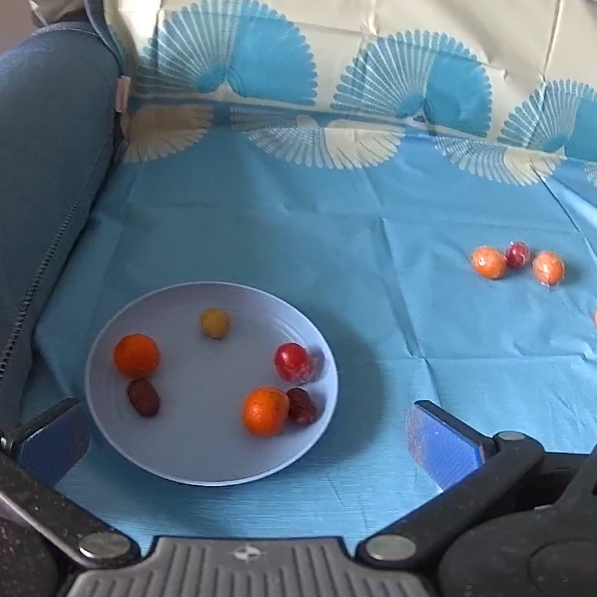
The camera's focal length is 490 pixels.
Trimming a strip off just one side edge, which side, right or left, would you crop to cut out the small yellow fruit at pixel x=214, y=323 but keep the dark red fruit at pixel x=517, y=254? left
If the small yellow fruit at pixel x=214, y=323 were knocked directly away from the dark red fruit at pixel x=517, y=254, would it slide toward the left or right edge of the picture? left
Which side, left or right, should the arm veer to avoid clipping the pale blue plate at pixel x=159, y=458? right
